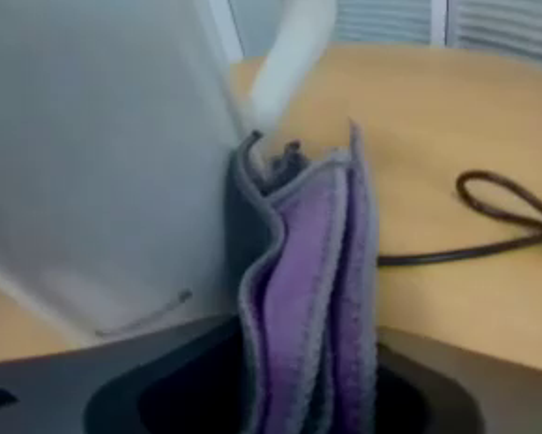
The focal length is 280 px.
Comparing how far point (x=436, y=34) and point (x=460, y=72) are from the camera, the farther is point (x=436, y=34).
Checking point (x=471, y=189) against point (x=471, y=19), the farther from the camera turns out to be point (x=471, y=19).
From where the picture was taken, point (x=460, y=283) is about 6 inches away.
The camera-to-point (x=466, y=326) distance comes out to 5 inches.
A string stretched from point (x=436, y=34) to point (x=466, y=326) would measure 22 inches.
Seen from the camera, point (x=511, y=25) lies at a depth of 12 inches.
